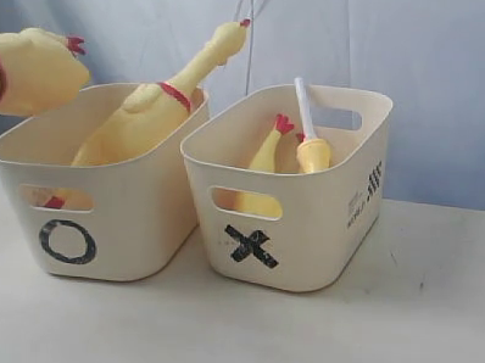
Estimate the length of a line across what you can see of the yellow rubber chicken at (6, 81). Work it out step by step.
True size ≈ 7.3 cm
Opposite edges: (6, 33), (6, 113)
Size in pixels = 113 − 33 = 80 px
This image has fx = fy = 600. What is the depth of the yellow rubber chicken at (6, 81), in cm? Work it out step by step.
Distance = focal length × true size ÷ size in pixels = 600 × 7.3 ÷ 80 = 54.8 cm
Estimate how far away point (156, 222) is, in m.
0.65
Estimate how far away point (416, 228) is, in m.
0.74
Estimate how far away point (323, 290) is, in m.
0.64
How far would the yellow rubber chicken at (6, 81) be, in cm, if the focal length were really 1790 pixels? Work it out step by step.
Distance = focal length × true size ÷ size in pixels = 1790 × 7.3 ÷ 80 = 163.3 cm
